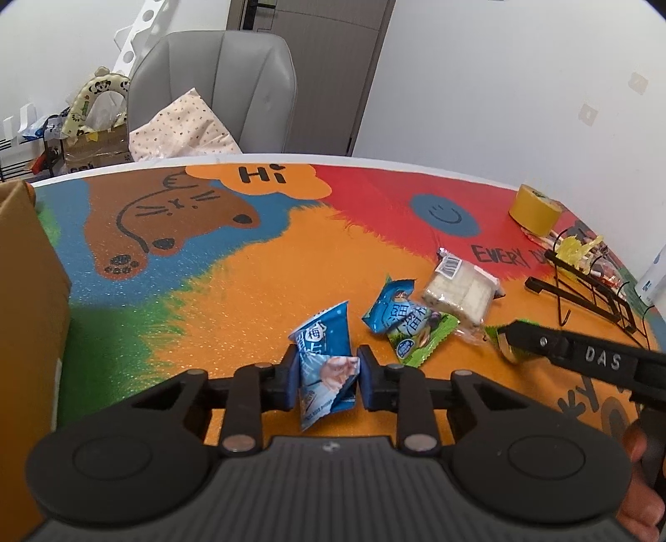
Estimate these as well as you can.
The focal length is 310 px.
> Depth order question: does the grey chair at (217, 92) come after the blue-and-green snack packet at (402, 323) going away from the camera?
yep
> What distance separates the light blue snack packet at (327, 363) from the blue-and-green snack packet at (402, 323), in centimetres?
7.2 centimetres
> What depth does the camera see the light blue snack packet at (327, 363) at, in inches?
5.3 inches
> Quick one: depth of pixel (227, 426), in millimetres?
66 millimetres
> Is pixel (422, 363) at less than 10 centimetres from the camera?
nope
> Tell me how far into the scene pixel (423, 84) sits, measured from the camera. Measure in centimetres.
117.4 centimetres
